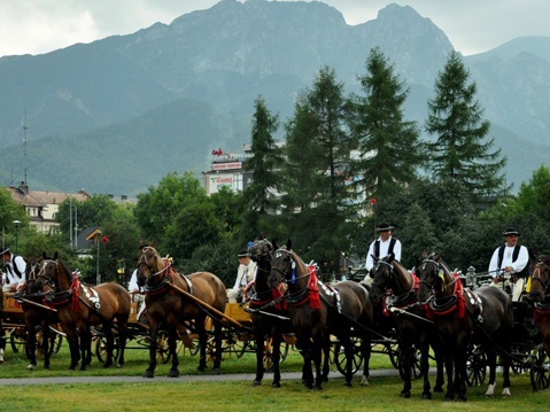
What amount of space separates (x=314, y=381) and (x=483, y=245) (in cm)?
4448

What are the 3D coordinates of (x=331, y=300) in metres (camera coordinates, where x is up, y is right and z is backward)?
(-1.97, 1.17, -21.53)

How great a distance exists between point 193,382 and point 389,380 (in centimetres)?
455

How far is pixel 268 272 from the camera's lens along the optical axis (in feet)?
69.8

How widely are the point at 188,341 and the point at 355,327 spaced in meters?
5.53

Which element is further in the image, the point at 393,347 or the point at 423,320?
the point at 393,347

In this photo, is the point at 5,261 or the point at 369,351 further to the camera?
the point at 5,261

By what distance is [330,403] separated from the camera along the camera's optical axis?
18.6 metres

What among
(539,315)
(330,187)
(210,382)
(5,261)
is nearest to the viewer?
(539,315)

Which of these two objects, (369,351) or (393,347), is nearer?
(369,351)

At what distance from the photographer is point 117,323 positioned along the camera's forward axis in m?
26.9

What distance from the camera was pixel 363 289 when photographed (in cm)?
2290

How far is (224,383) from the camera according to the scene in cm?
2181

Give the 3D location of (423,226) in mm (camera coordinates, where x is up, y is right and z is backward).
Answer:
(-1313, 9406, -65335)

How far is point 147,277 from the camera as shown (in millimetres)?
23285

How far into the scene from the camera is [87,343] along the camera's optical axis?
25.8 m

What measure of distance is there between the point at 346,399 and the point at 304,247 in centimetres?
5950

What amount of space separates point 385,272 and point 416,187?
51592 millimetres

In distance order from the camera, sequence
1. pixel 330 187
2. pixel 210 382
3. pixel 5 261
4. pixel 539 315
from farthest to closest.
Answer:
pixel 330 187 → pixel 5 261 → pixel 210 382 → pixel 539 315

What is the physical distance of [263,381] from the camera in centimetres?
2241

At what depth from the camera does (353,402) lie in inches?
738

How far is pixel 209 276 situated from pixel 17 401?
8.40 meters

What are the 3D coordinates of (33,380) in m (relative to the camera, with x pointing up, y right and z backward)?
(-3.86, -5.34, -23.07)
